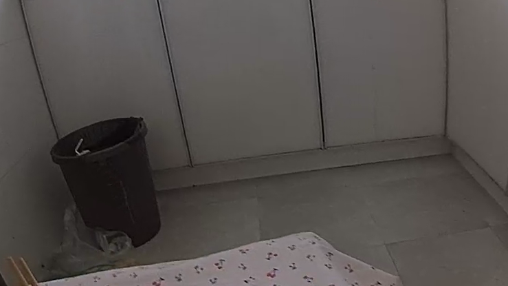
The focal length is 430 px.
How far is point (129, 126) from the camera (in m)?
1.14
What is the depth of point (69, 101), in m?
1.18
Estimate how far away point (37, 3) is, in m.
1.03
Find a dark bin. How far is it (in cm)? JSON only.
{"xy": [108, 176], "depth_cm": 98.8}
